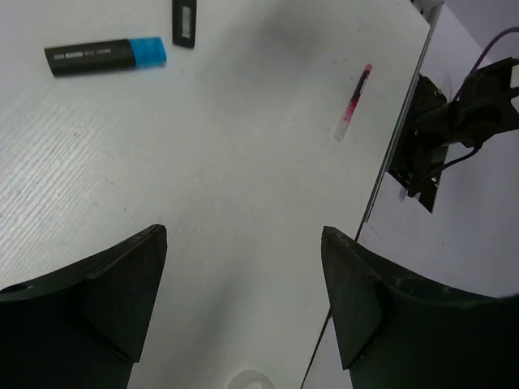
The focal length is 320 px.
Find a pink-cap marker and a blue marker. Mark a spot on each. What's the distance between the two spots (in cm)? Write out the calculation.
Pink-cap marker: pixel (345, 119), depth ≈ 44.6 cm
Blue marker: pixel (141, 52), depth ≈ 30.8 cm
Difference in the image plane ≈ 24.0 cm
Depth difference = 44.6 - 30.8 = 13.8 cm
Total distance = √(difference in the image plane² + depth difference²) = √(24.0² + 13.8²) = 27.7 cm
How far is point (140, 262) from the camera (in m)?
0.118
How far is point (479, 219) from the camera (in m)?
0.582
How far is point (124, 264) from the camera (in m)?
0.103
